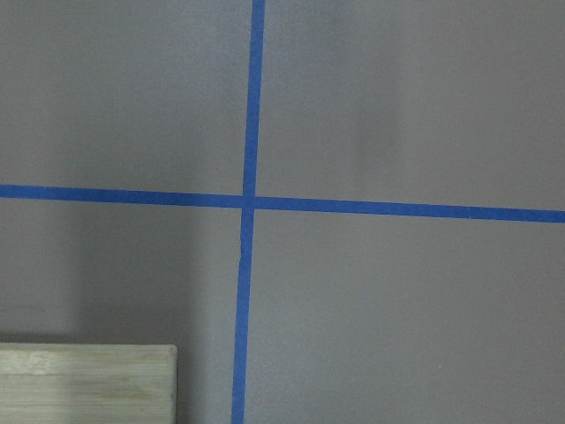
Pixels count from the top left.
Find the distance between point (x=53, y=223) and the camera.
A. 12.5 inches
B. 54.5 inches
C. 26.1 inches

A.

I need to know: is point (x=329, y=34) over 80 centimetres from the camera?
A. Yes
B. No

B.

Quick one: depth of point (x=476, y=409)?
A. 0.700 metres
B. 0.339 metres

B.

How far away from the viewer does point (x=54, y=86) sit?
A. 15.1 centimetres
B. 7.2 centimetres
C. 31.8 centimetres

C.

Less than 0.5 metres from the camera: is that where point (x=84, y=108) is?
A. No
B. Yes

B.

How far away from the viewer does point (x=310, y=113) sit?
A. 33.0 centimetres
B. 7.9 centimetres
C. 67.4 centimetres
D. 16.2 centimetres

A.

